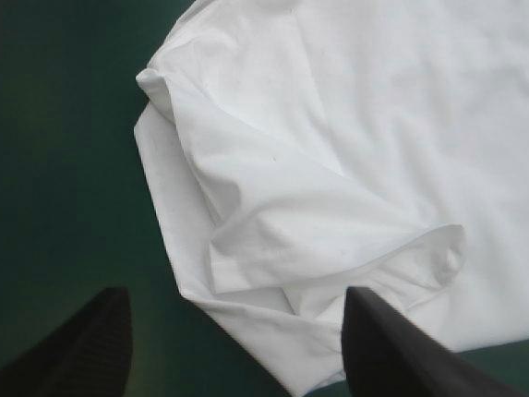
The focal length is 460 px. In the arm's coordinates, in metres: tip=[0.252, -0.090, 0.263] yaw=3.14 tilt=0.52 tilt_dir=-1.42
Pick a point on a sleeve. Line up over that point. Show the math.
Sleeve: pixel (330, 250)
Going straight down, the gripper lands at: (263, 289)
Offset right in the picture ~ 0.041 m
Offset up in the picture ~ 0.022 m
Picture right, in the arm's axes = (cos(yaw), sin(yaw)) = (cos(3.14), sin(3.14)) = (-1.000, 0.002)
Picture up, in the arm's axes = (-sin(yaw), cos(yaw)) = (-0.002, -1.000)
Move = offset right * picture right + offset up * picture up = 0.041 * (-1.000, 0.002) + 0.022 * (-0.002, -1.000) = (-0.041, -0.022) m
New position = tip + move = (0.252, -0.090) + (-0.041, -0.022) = (0.211, -0.112) m
Length of the move = sqrt((-0.041)**2 + (-0.022)**2) = 0.047 m
Lined up to begin with (within 0.02 m)? 0.047 >= 0.02, so no
